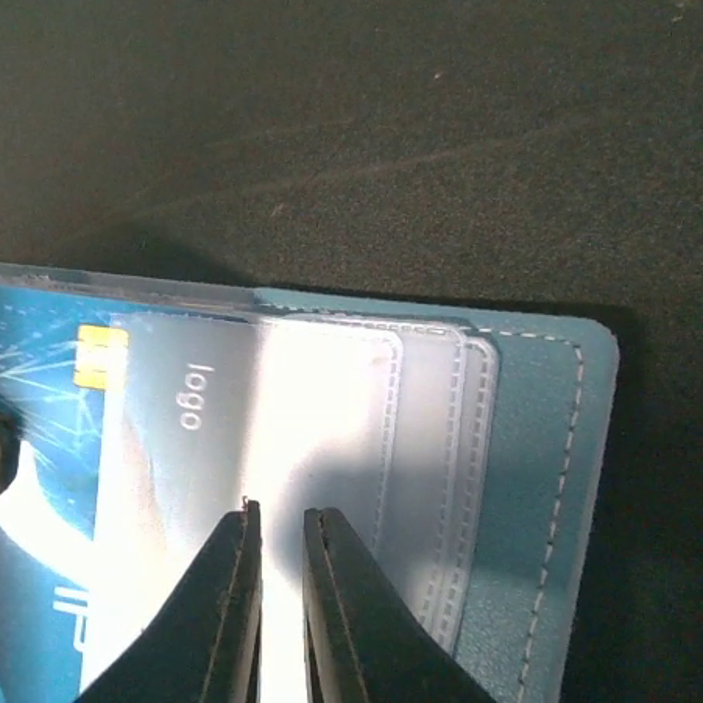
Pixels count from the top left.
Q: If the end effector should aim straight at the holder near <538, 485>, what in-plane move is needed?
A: 3.5 cm right / 1.5 cm up.
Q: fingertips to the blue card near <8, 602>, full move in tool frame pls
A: 5.0 cm left / 2.1 cm down / 0.5 cm forward.
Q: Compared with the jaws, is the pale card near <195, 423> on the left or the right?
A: Left.
